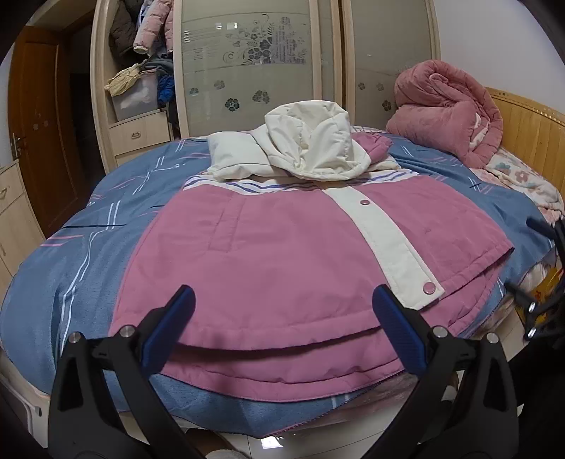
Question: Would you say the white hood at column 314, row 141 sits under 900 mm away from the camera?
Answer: yes

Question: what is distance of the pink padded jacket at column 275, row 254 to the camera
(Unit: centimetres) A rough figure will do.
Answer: 21 cm or so.

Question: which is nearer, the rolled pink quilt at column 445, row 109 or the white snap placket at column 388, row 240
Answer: That's the white snap placket.

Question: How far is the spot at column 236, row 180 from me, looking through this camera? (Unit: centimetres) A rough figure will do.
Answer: 41 cm, roughly.

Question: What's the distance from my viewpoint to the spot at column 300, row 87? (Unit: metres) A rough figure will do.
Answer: I'd estimate 1.06 m.

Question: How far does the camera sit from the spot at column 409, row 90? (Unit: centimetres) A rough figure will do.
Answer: About 82 cm.

